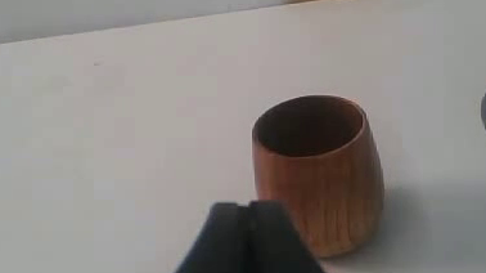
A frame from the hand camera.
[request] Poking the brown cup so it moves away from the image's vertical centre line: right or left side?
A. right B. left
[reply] B
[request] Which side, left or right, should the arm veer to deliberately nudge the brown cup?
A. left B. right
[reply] B
